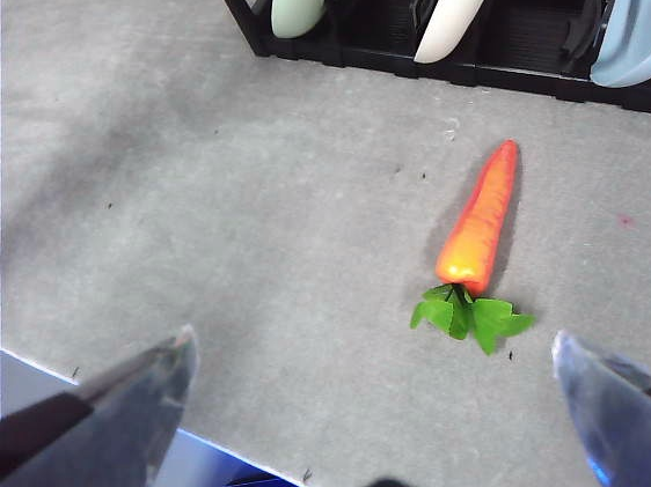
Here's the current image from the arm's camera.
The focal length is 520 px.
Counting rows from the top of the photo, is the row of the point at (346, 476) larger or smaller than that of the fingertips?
larger
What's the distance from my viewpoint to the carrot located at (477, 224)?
37.4 centimeters
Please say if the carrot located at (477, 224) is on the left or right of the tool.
right
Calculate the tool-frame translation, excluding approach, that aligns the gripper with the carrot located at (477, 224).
right 7.1 centimeters / down 5.0 centimeters
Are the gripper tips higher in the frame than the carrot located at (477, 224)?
no
